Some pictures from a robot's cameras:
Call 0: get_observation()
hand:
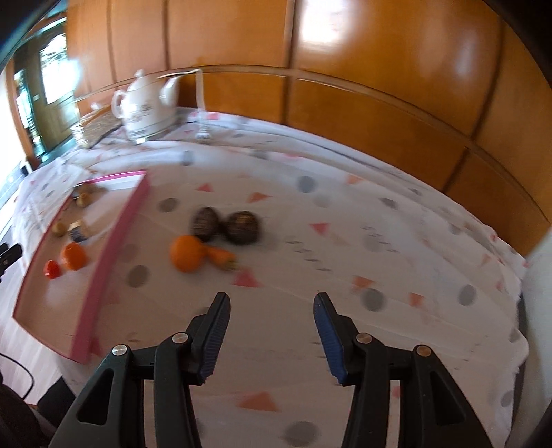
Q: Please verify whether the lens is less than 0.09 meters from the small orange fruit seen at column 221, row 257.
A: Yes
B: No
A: B
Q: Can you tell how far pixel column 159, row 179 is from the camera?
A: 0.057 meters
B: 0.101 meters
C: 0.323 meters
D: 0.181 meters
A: C
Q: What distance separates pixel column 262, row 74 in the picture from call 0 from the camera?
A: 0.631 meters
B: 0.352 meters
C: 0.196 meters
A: B
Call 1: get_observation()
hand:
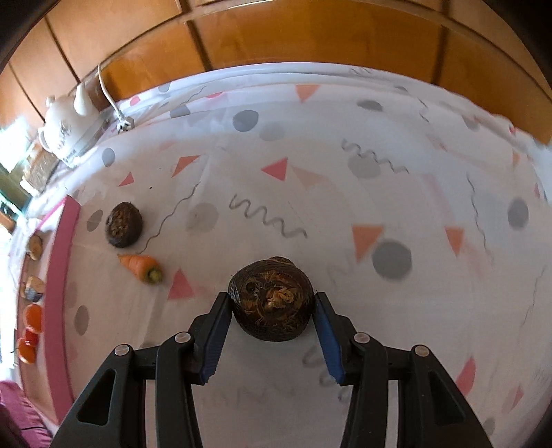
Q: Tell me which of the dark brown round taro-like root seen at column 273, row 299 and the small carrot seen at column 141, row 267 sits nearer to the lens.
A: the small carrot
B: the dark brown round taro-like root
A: B
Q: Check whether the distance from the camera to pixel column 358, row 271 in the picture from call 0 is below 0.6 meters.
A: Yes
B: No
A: A
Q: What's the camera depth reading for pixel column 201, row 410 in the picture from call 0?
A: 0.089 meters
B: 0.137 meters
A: B
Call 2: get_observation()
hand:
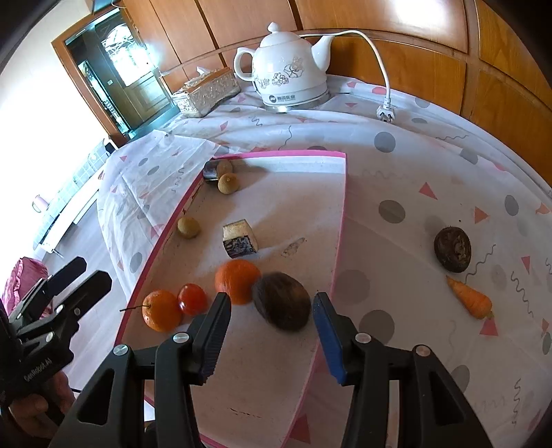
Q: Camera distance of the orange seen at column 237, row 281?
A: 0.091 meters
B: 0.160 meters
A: B
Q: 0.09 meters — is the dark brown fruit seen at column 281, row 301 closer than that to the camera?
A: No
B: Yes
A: A
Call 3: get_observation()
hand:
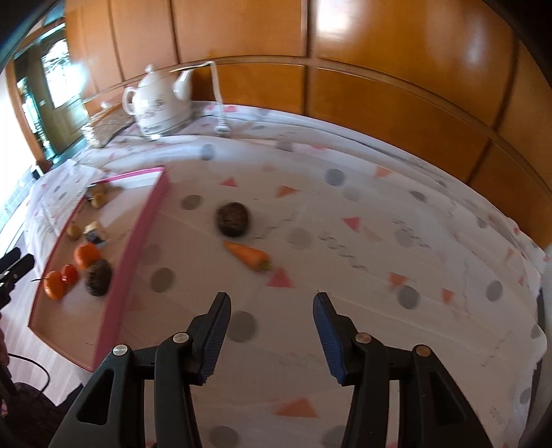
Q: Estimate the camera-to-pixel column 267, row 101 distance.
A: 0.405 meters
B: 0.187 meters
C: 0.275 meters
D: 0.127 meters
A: A
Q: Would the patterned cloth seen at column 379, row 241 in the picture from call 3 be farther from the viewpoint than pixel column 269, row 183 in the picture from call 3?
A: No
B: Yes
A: A
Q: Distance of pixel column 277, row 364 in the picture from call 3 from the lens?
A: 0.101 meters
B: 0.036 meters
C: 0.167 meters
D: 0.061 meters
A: C
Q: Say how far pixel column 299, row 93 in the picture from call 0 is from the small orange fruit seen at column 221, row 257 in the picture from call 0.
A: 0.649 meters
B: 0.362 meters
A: B
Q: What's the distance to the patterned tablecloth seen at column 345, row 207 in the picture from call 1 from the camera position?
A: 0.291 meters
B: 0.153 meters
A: B
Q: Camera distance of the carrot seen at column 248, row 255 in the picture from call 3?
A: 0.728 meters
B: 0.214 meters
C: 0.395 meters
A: B
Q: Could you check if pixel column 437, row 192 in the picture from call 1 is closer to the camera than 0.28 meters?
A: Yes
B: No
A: A
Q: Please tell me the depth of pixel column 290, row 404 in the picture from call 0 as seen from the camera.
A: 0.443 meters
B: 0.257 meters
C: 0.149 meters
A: C
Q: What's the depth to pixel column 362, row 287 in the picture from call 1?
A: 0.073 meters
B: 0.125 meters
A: B
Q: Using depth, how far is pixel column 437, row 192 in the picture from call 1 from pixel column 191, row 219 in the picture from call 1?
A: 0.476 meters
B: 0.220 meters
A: B
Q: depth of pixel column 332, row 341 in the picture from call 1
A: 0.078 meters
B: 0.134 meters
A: A
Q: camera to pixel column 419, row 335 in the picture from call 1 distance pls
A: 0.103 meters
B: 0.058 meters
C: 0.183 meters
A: A
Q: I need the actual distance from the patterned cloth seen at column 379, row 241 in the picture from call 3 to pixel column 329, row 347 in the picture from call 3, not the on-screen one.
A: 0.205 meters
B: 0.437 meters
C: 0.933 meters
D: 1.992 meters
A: A
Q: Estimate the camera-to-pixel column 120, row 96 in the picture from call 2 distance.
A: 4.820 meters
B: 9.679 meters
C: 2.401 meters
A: C
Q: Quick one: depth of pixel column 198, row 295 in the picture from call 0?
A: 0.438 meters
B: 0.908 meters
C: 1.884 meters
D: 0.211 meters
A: D
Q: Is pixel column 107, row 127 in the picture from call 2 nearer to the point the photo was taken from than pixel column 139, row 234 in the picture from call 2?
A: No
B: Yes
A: A
